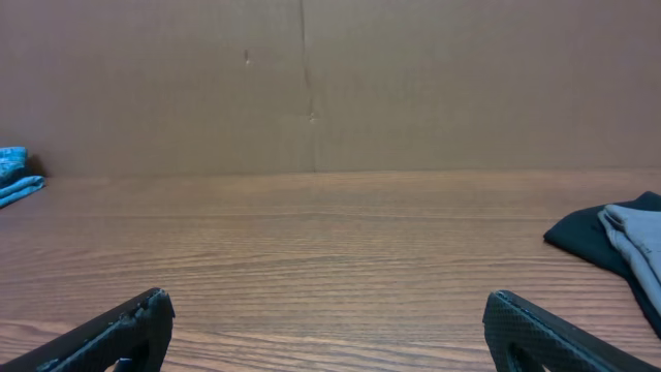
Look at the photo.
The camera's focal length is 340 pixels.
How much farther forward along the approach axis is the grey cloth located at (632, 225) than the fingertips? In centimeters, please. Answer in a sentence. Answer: Only counting the approach direction, the grey cloth located at (632, 225) is forward of the fingertip plane by 24.0 cm.
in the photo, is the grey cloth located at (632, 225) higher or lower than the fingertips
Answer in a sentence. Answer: The grey cloth located at (632, 225) is higher in the photo.
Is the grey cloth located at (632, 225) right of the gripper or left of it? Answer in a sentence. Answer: The grey cloth located at (632, 225) is positioned to the gripper's right.
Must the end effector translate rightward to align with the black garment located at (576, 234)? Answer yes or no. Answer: yes
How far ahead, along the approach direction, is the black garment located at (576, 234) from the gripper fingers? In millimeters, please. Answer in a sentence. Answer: In the pointing direction, the distance still to close between the jaws and the black garment located at (576, 234) is 266 mm.
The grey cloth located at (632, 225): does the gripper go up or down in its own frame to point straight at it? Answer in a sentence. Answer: To aim directly at the grey cloth located at (632, 225), the end effector must shift, in its own frame, down.
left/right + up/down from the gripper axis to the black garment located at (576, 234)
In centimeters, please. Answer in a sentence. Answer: The sideways and vertical offset from the gripper's axis to the black garment located at (576, 234) is 29.5 cm right and 14.6 cm down.
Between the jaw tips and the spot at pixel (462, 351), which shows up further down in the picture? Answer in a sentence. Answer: The spot at pixel (462, 351) is further down in the picture.
